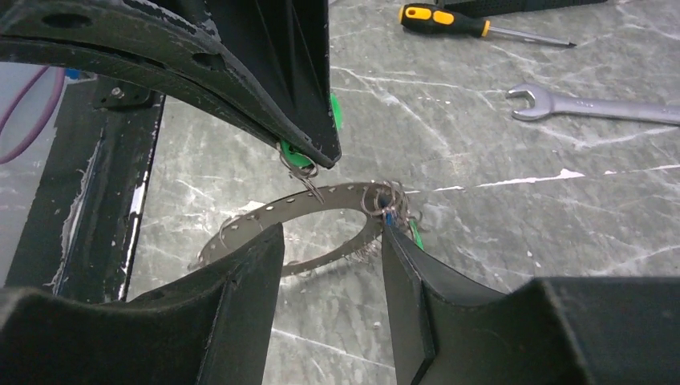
Would a block dropped immediately to the image-right of the silver wrench @ [548, 103] crowd the space between the silver wrench @ [548, 103] and the screwdriver @ [426, 19]?
no
In the camera image, which one lacks the other on its right side: the screwdriver @ [426, 19] or the silver wrench @ [548, 103]?
the silver wrench
In pixel coordinates with the origin at the top-left and y increasing downward, which has the smaller y value: the screwdriver @ [426, 19] or the silver wrench @ [548, 103]?
the screwdriver
